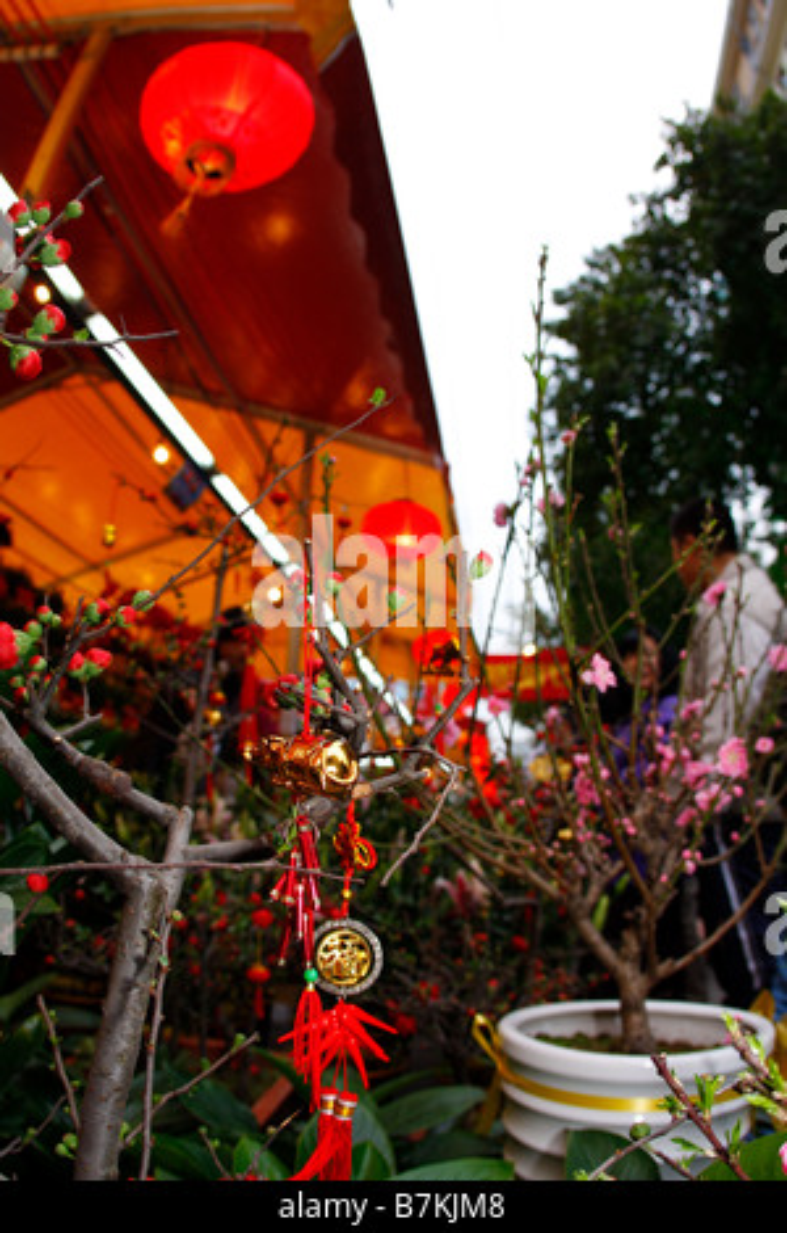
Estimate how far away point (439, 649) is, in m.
1.079
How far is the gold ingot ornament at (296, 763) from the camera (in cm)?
71.6
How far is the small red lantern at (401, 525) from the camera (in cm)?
301.6
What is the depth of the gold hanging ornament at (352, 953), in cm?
81.0
